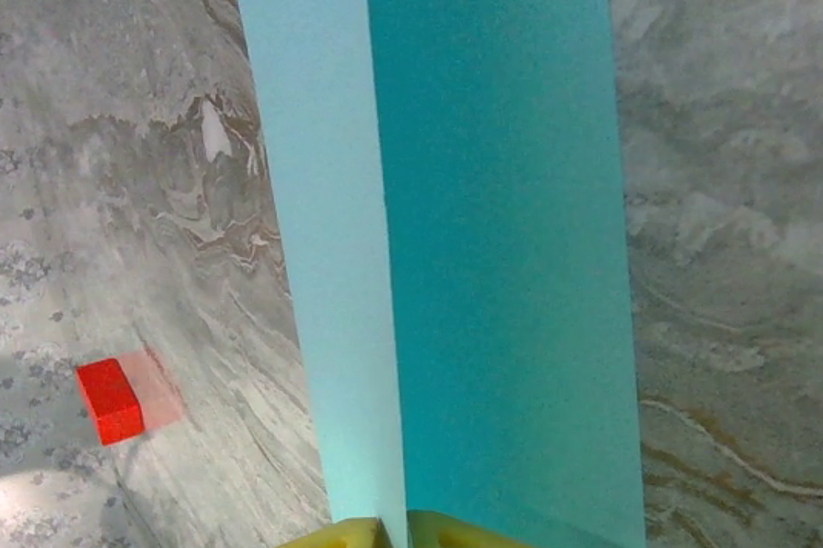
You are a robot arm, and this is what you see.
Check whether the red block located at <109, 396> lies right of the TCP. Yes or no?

No.

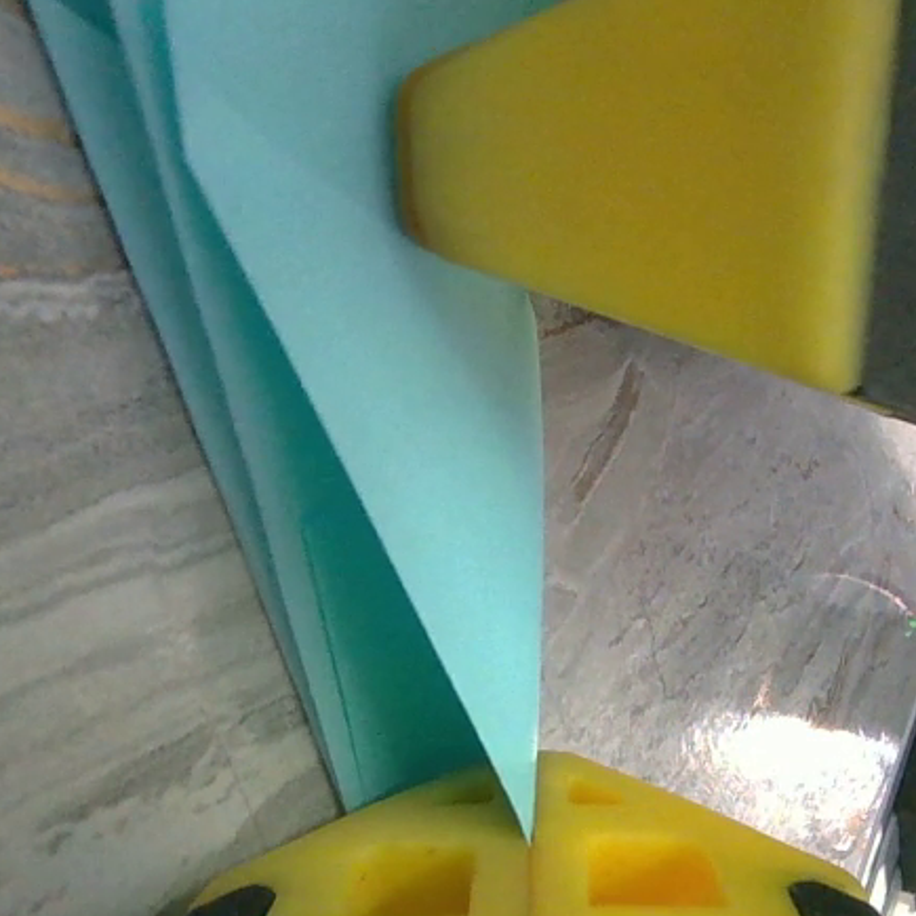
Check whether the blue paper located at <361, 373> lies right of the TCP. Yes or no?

No.

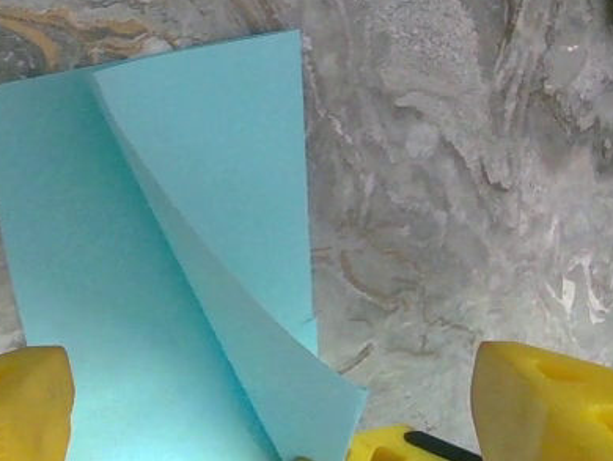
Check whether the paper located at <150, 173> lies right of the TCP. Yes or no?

No.

